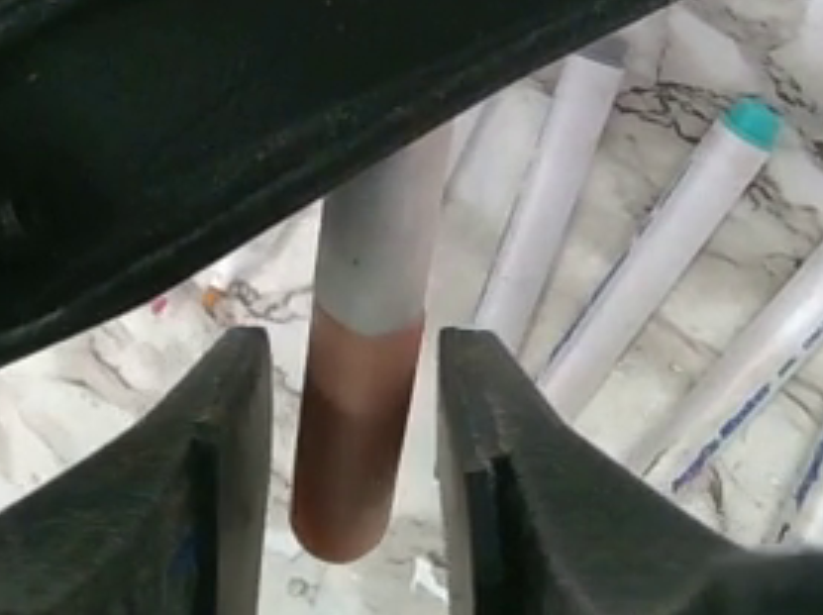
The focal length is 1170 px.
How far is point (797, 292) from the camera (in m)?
0.24
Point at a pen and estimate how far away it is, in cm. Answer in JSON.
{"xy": [378, 245], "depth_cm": 11.7}
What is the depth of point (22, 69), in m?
0.09
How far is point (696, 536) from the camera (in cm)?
8.1
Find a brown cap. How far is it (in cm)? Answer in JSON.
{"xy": [355, 441], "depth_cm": 12.7}
